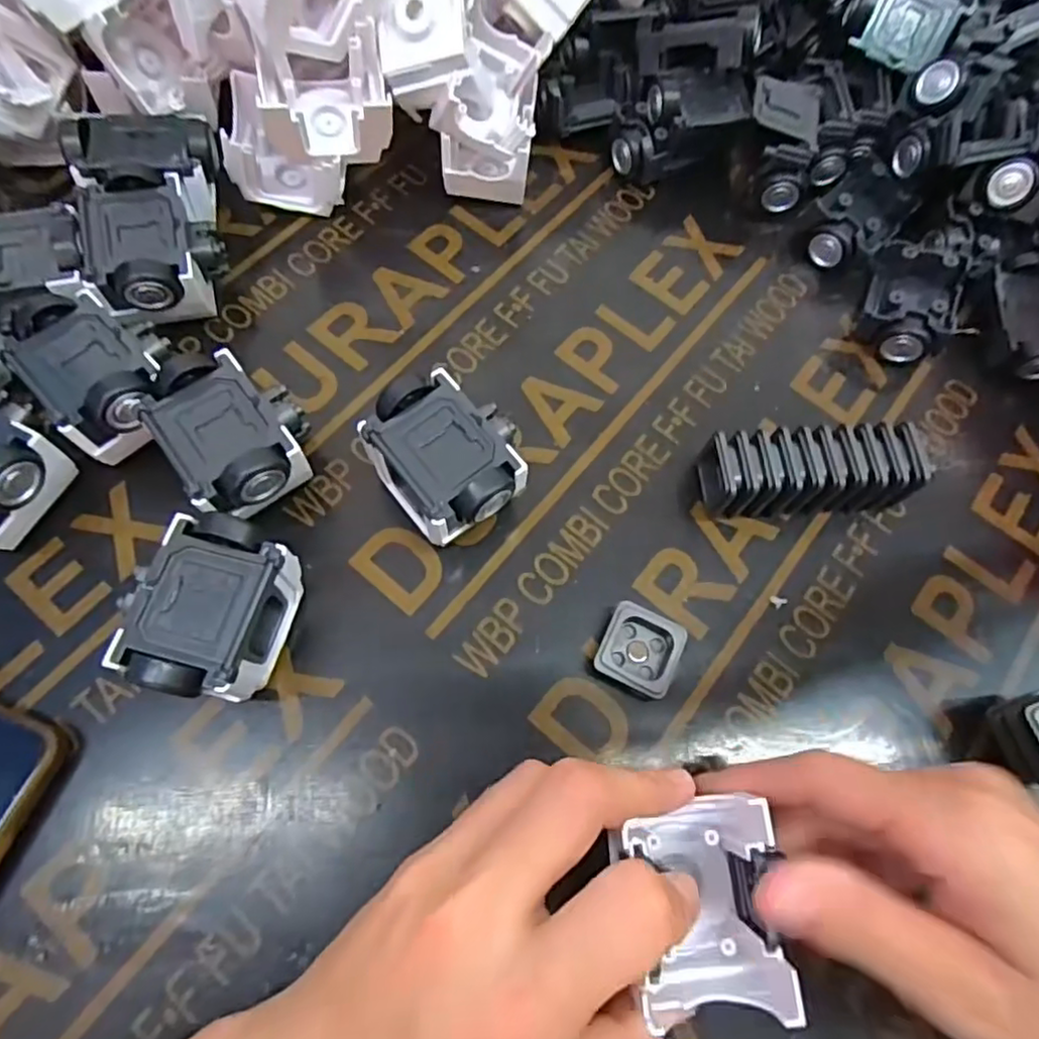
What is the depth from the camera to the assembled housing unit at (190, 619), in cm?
23.9
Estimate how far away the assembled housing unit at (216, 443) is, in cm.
26.6
